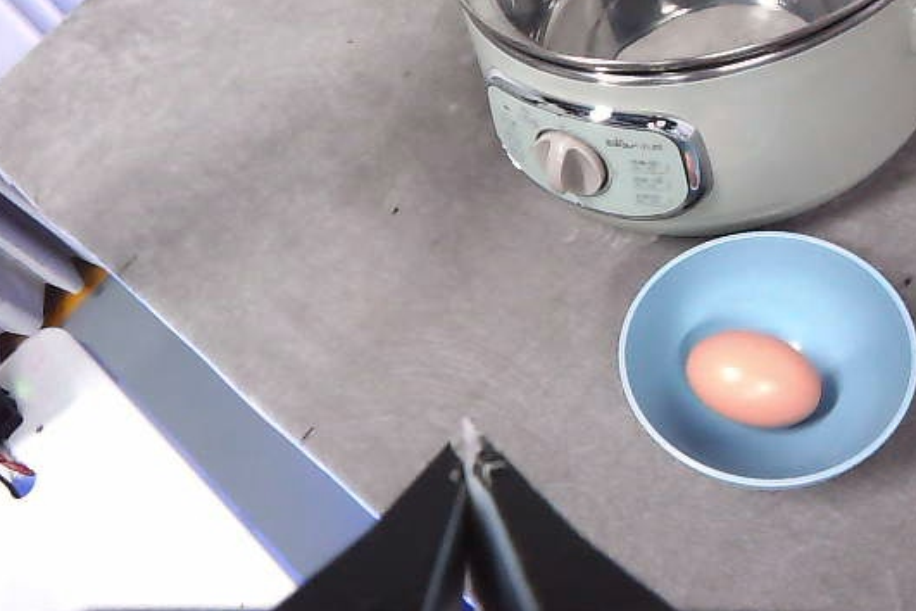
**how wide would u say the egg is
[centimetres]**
~4.2 centimeters

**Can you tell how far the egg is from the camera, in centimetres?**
~34.9 centimeters

